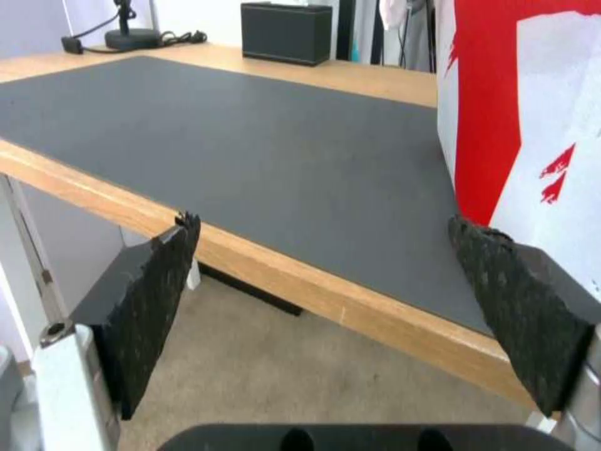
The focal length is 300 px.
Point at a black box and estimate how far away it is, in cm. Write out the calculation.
Position in the image: (286, 32)
Endpoints: (241, 32), (330, 36)
Apparent size = sqrt((330 - 241)^2 + (36 - 32)^2) = 89 px
True size: about 22.8 cm
Distance = focal length * true size / apparent size = 300 * 22.8 / 89 = 76.9 cm
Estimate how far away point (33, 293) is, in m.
0.998
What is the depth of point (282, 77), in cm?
65.9
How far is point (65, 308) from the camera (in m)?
1.095
